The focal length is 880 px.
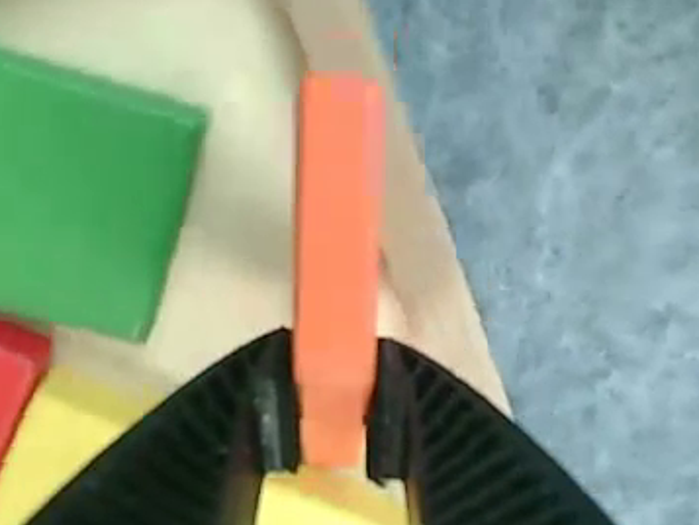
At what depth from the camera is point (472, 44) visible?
0.122 meters

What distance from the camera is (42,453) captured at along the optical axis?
0.137 m

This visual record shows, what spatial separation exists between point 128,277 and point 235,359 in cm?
2.4

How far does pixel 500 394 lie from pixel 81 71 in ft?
0.263

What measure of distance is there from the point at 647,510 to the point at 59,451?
0.313 feet

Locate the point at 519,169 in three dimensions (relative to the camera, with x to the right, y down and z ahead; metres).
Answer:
(0.025, -0.014, 0.129)

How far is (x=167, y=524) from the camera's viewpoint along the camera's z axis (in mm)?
90

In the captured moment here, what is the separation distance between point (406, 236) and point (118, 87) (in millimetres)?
46

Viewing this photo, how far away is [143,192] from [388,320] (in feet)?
0.137

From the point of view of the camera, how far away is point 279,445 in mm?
111

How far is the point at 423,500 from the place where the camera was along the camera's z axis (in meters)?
0.095

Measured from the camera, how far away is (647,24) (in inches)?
4.79

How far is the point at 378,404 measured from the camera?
0.113 m

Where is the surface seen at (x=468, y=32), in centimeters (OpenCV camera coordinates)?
(1.7, -3.2, 12.2)

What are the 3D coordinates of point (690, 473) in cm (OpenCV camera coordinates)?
(5.7, 3.5, 14.8)

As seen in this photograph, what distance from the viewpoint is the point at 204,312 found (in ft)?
0.446

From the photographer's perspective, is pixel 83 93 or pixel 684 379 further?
pixel 684 379

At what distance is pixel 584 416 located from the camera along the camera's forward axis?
0.473ft

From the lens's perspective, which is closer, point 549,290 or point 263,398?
point 263,398

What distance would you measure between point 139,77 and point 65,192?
0.75 inches
